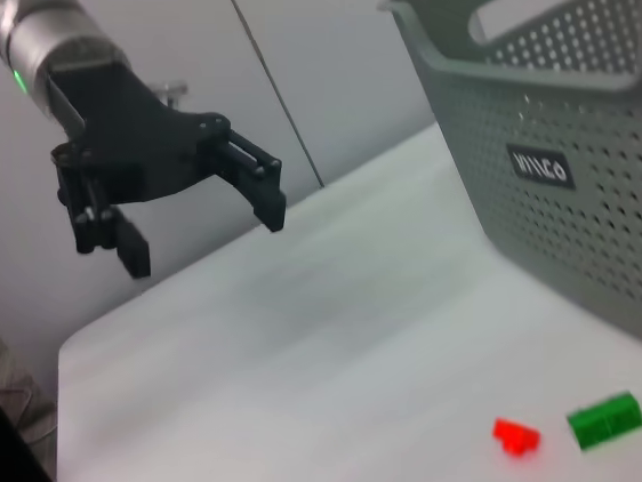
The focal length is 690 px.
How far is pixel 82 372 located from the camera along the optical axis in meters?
0.68

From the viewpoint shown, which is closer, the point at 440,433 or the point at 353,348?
the point at 440,433

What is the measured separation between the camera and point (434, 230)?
59.2 cm

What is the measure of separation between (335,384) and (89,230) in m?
0.19

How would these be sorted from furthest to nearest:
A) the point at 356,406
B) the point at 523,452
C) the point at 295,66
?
1. the point at 295,66
2. the point at 356,406
3. the point at 523,452

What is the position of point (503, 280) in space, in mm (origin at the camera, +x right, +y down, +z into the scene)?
(126, 27, 479)

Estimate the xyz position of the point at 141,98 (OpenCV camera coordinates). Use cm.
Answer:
(-10.3, -8.2, 40.1)

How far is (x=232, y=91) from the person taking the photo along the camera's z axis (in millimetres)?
797

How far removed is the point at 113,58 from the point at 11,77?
0.37 meters

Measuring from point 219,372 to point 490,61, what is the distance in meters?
0.32

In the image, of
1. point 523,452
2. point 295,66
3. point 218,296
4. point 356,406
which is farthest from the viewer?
point 295,66

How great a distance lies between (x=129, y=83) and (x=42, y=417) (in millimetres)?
2138

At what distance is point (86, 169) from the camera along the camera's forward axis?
0.36 metres

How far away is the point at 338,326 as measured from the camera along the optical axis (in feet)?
1.73

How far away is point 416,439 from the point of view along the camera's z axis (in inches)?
15.11

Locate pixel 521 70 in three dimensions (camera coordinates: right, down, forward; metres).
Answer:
(0.092, -0.079, 0.320)

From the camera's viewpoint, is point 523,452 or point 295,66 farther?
point 295,66

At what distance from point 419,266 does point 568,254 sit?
0.583ft

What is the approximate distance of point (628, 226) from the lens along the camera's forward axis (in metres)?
0.31

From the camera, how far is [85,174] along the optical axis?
36.3 cm

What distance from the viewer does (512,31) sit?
52.1 centimetres

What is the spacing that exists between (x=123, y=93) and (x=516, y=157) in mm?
225

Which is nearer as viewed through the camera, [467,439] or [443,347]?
[467,439]
